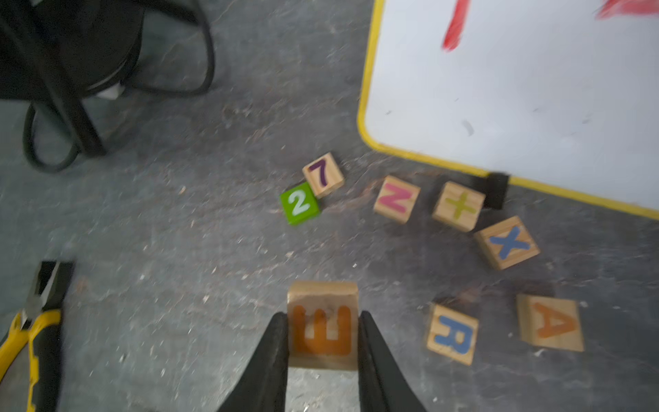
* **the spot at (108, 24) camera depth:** 24 centimetres
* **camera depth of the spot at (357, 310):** 10 centimetres
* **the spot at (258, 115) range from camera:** 26 centimetres
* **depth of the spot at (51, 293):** 24 centimetres
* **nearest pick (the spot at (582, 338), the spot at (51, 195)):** the spot at (582, 338)
